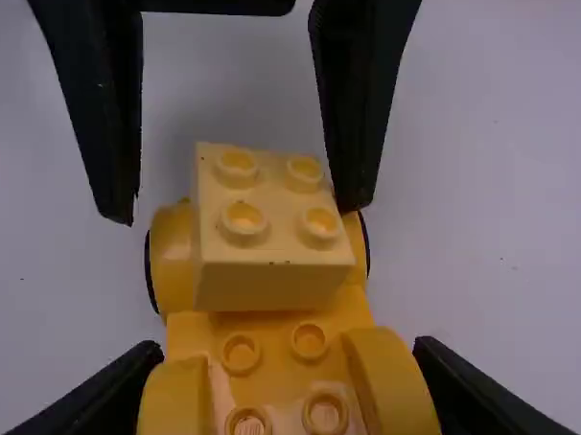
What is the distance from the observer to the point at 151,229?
9.6 cm

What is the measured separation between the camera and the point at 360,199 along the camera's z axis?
0.304 ft

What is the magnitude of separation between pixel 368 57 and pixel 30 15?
29.6cm

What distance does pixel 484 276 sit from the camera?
0.125m

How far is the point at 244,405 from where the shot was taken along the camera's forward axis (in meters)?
0.076

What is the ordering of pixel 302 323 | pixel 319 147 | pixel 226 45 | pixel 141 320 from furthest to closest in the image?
1. pixel 226 45
2. pixel 319 147
3. pixel 141 320
4. pixel 302 323

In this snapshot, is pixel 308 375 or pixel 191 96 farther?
pixel 191 96

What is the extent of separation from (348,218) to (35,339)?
10.0 centimetres

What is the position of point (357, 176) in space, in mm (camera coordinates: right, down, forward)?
(16, -10, 90)

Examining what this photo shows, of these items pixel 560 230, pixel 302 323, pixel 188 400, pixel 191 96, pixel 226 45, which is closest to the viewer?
pixel 188 400

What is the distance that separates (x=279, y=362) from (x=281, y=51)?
197 mm

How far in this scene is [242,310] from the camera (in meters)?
0.091

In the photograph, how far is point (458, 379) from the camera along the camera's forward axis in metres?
0.070

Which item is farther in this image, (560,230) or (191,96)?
(191,96)

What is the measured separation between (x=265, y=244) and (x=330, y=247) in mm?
15

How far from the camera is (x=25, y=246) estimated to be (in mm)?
134

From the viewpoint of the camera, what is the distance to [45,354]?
0.356 ft

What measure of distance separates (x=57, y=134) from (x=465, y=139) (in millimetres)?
191

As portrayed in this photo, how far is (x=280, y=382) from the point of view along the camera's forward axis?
0.081 metres

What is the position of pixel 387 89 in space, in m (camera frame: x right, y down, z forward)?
(0.022, -0.029, 0.086)

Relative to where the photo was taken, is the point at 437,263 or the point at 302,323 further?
the point at 437,263

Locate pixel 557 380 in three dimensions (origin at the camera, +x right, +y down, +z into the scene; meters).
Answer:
(0.074, 0.045, 0.103)

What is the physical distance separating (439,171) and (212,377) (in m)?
0.123
